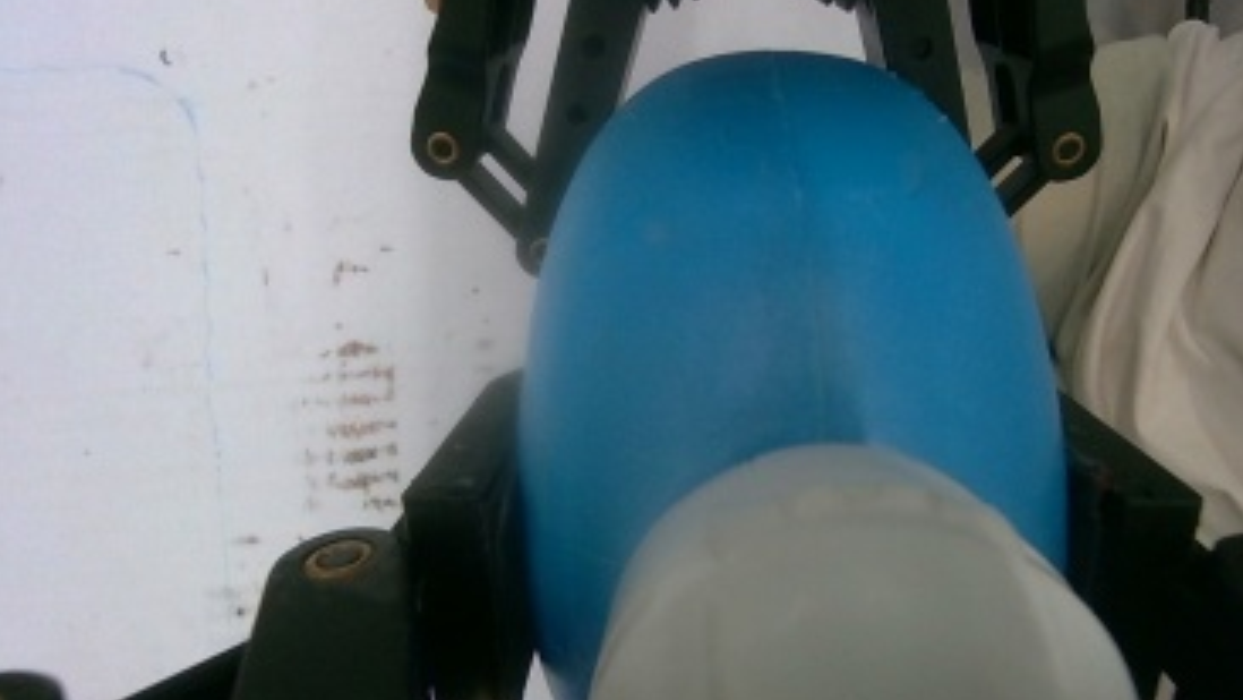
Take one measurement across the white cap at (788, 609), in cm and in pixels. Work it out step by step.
Actual span ≈ 3.6 cm
Edge pixels: (616, 609), (1085, 609)
Span in the image = 1085 - 616 = 469 px
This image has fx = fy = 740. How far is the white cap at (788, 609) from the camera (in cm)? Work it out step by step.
Depth = focal length × actual span / span in the image = 740 × 3.6 / 469 = 5.7 cm
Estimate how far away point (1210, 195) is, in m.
0.382
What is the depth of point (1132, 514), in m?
0.074
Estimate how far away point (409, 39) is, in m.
0.307
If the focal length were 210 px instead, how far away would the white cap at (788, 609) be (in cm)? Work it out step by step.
Depth = focal length × actual span / span in the image = 210 × 3.6 / 469 = 1.6 cm
